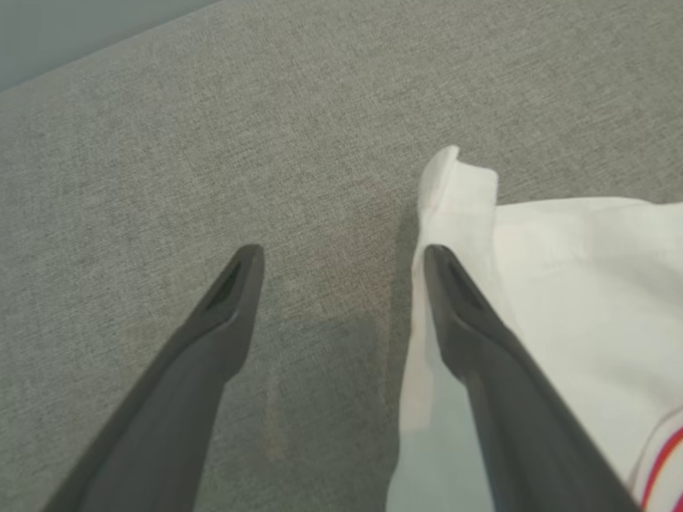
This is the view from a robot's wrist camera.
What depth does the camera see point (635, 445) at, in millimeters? Approx. 124 millimeters
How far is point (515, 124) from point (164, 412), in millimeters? Approx. 156 millimeters
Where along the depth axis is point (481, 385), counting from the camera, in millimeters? Approx. 74 millimeters
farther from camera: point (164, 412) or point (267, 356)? Point (267, 356)
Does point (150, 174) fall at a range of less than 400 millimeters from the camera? Yes
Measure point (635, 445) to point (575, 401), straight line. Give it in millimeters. Approx. 20 millimeters
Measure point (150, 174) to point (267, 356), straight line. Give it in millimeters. Approx. 87 millimeters
